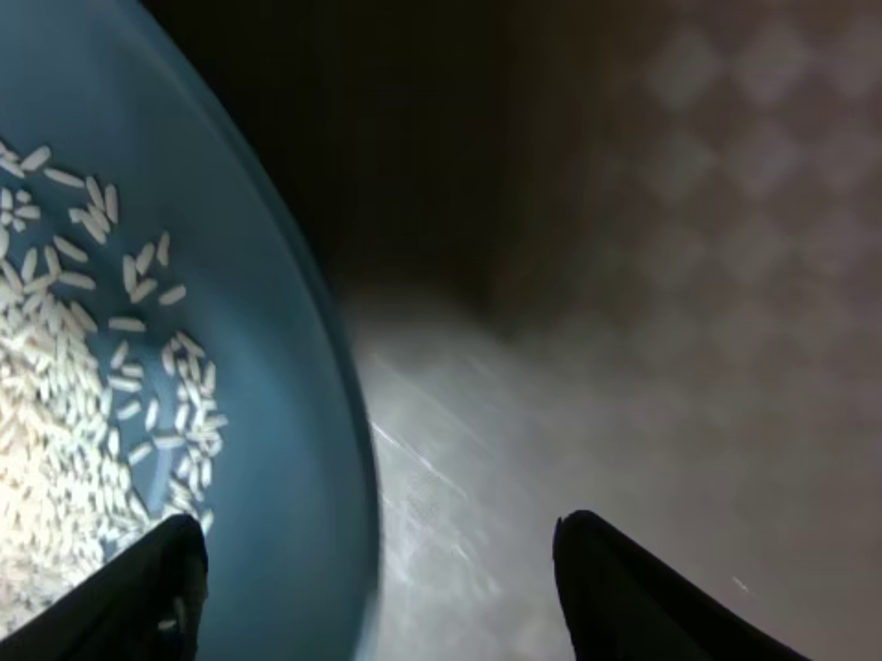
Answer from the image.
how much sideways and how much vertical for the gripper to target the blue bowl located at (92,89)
5.1 cm left; 6.4 cm up
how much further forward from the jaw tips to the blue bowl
4.4 cm
